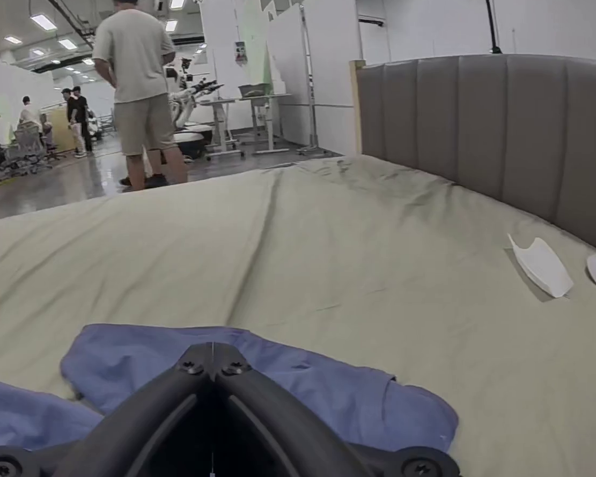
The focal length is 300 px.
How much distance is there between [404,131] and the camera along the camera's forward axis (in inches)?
37.22

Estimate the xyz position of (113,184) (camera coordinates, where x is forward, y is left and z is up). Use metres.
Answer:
(2.923, 2.025, 0.606)

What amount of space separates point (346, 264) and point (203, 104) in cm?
359.9

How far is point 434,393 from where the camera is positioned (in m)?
0.257

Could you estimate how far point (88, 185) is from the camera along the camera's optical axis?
296.6 centimetres

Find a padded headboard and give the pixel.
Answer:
(522, 153)

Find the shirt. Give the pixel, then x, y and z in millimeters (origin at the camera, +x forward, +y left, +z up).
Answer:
(309,372), at (269, -16, -122)

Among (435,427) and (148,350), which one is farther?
(148,350)

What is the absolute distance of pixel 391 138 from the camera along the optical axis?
1014 mm

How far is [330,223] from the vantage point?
23.92 inches

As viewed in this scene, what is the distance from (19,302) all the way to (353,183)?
2.683 feet

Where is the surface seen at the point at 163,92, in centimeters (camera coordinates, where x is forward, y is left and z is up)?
(179.8, 88.4, 102.0)

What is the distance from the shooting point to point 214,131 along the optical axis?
4.337 m

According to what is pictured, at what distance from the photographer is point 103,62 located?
1.456 metres

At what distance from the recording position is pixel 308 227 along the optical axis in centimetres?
59.5

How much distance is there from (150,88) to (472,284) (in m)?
2.064

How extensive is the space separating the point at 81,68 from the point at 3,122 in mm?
2197

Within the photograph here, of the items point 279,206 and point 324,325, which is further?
point 279,206

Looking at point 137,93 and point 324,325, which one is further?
point 137,93
